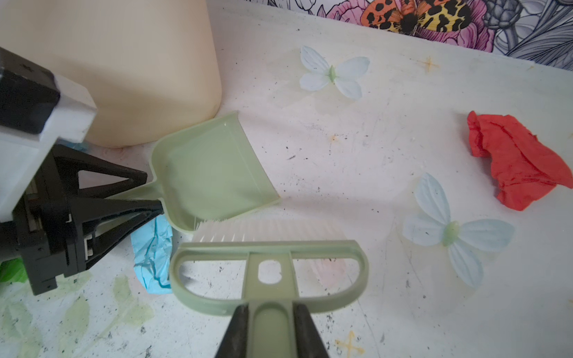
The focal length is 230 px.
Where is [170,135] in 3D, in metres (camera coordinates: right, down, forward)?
(-0.141, -0.048, 0.274)

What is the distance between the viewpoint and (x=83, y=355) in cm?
19.3

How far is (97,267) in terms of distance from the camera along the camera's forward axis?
22.2 centimetres

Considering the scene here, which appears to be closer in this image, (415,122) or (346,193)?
(346,193)

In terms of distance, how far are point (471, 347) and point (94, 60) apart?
0.391 m

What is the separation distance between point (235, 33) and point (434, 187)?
35.0 cm

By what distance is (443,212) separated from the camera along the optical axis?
271mm

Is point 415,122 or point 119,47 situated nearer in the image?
point 119,47

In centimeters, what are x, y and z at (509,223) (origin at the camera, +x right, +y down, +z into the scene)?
(24.3, 4.5, 27.1)

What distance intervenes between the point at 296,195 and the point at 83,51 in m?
0.218

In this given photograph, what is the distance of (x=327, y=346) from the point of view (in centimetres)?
21.0

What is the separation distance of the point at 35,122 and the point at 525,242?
42.9 cm

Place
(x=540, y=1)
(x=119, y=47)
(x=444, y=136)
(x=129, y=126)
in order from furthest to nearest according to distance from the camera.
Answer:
(x=540, y=1) → (x=444, y=136) → (x=129, y=126) → (x=119, y=47)

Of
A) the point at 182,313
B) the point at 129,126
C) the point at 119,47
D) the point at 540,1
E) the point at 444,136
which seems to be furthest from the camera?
the point at 540,1

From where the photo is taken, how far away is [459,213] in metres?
0.271

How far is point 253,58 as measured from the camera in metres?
0.352

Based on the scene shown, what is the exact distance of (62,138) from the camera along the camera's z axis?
0.455ft

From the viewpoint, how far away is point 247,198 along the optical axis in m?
0.262

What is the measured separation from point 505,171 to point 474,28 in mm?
234

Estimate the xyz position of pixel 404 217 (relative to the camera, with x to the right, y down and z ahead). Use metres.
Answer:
(0.129, 0.040, 0.265)

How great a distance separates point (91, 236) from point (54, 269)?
0.029 metres

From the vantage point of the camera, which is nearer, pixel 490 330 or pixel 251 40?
pixel 490 330

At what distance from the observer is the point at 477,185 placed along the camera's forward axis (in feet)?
0.942
